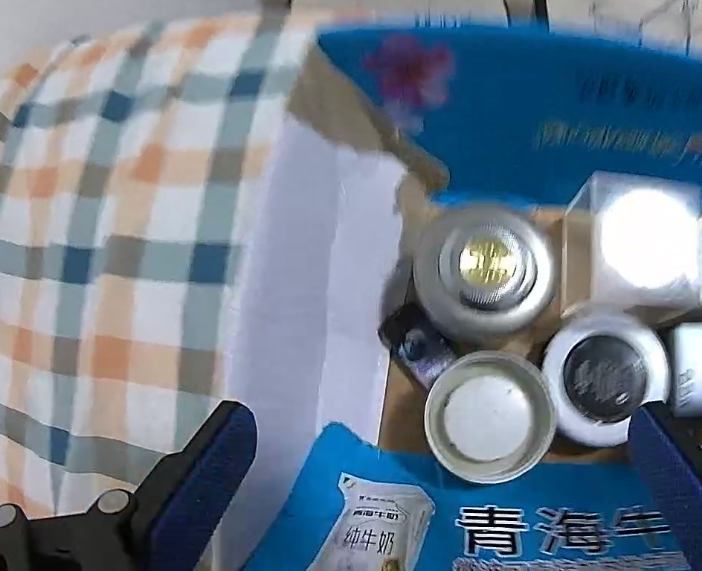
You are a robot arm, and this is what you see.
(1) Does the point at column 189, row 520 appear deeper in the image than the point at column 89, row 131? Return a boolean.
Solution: False
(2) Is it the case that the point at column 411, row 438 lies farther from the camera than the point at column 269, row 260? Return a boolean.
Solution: True
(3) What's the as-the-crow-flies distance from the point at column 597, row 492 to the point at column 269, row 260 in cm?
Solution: Approximately 19.5 cm.
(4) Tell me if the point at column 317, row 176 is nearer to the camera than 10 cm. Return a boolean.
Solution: False
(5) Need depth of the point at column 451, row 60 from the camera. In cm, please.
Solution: Approximately 19.3 cm.
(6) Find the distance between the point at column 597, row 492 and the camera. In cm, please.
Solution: Approximately 19.2 cm.
